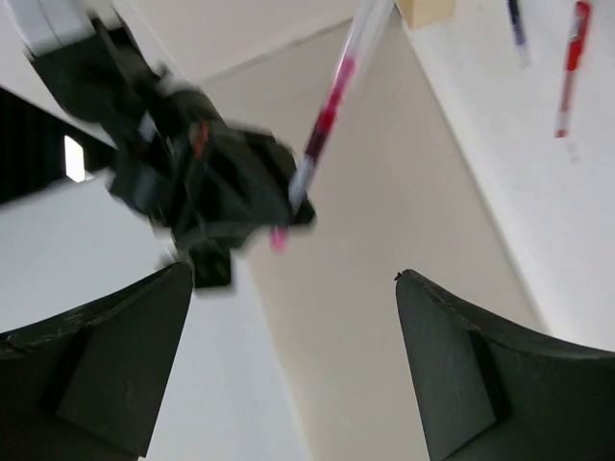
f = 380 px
i need the depth for the spot at [65, 24]
1. 0.537 m 2. 0.253 m
=> 2
What is the true 3D distance from the spot at [6, 238] to the spot at [560, 69]?
1. 1.307 m 2. 0.714 m
=> 1
Calculate the distance from the spot at [486, 335] to the spot at [65, 24].
1. 0.058 m 2. 0.313 m 3. 0.178 m 4. 0.102 m
=> 2
